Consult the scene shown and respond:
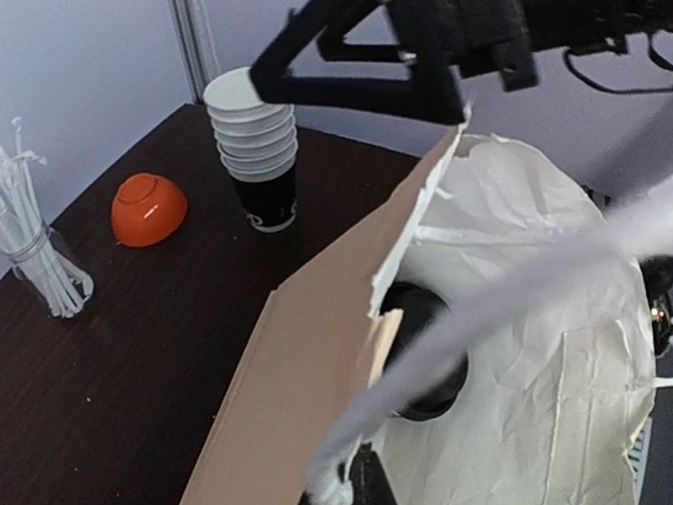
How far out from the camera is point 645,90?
40.4 cm

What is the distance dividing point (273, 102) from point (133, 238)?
438 millimetres

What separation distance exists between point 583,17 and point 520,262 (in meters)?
0.138

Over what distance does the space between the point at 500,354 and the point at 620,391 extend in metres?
0.089

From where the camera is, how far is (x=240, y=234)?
51.9 cm

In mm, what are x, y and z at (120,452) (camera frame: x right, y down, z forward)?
(-217, 199, 342)

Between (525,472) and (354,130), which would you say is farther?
(354,130)

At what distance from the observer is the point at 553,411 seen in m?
0.197

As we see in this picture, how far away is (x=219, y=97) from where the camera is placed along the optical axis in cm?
38.3

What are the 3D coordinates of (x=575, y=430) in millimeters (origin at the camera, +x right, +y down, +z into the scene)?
(125, 94, 178)

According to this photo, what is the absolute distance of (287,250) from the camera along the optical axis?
0.499 m

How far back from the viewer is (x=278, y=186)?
1.496ft

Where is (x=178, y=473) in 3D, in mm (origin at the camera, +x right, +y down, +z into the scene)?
(-149, 207, 331)

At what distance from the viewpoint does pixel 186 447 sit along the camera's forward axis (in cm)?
34.8

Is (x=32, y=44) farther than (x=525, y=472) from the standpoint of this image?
Yes

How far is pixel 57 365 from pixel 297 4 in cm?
60.5

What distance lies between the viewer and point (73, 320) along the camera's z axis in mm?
442

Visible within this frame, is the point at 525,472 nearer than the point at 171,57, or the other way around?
the point at 525,472

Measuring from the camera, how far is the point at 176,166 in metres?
0.620

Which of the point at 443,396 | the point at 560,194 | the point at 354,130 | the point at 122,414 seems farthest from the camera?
the point at 354,130

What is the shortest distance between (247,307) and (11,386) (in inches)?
12.82

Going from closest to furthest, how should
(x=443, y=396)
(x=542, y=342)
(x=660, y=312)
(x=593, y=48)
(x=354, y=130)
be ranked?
(x=593, y=48), (x=542, y=342), (x=443, y=396), (x=660, y=312), (x=354, y=130)

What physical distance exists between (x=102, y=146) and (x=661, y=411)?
881mm
